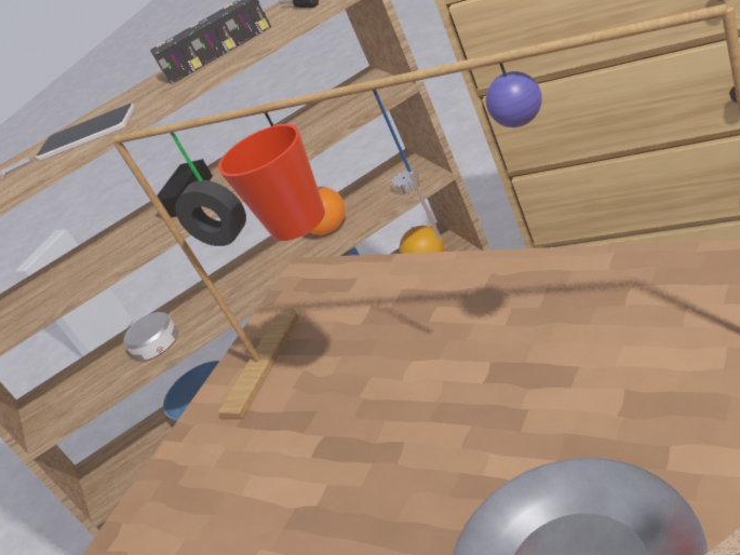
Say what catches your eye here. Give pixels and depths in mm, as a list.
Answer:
- ball (513, 99): 651 mm
- cup (277, 181): 724 mm

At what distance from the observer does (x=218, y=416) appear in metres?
0.99

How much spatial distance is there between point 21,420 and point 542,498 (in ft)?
3.29

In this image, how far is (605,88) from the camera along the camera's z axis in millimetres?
1342

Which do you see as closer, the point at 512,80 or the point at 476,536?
the point at 512,80

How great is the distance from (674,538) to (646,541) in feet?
0.08

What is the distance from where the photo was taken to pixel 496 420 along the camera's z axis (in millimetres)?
815

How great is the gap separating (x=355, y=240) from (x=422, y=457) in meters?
0.68

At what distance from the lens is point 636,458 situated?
2.364ft

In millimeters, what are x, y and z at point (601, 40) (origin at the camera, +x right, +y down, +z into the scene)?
(162, -166, 610)

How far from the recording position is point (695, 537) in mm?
625

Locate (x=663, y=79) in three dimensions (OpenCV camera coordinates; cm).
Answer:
(44.1, -29.8, 130.8)

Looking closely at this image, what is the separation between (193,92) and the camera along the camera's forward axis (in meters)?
1.24

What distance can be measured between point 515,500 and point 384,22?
873 millimetres

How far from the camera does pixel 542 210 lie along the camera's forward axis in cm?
152.4

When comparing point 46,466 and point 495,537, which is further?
point 46,466

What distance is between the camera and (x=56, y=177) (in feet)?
3.95
